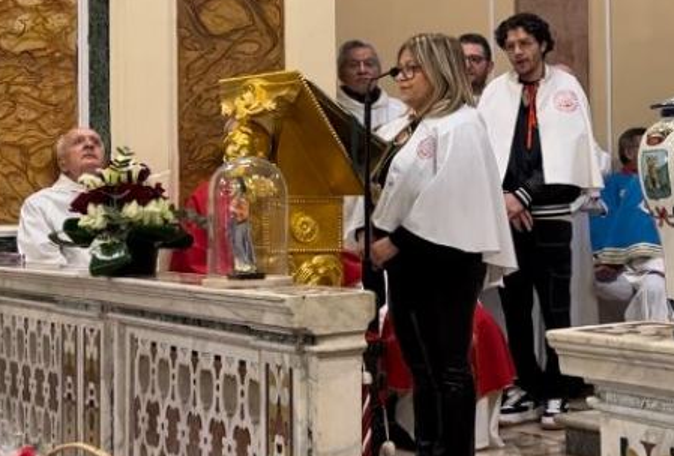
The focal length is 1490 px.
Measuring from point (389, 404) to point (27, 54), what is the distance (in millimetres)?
2160

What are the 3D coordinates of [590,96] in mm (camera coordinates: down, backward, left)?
(-831, -9357, -1606)

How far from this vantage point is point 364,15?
8.78 metres

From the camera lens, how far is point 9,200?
6.45 metres

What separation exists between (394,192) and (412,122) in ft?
0.97

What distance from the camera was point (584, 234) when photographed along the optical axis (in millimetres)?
7950

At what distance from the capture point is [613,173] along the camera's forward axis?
27.1 ft

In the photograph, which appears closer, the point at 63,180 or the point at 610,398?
the point at 610,398

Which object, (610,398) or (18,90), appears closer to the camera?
(610,398)

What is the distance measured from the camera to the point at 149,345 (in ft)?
14.2

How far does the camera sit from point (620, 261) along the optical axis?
773 cm

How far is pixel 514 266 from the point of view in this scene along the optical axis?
4.89 meters

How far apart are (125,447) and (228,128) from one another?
0.99 meters

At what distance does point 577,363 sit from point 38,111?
4377mm

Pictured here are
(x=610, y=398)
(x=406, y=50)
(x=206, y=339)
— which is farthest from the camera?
(x=406, y=50)

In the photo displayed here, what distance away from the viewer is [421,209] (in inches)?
184

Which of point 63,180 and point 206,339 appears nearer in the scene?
point 206,339

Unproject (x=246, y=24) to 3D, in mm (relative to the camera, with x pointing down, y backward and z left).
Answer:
(-927, -6818, 410)

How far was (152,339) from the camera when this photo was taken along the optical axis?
4.30 metres

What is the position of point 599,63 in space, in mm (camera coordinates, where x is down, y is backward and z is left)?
(-1050, -9428, -1678)

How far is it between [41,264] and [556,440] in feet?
7.60

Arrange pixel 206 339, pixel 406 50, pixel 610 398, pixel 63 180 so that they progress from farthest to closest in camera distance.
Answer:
pixel 63 180
pixel 406 50
pixel 206 339
pixel 610 398

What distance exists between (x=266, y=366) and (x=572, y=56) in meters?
5.97
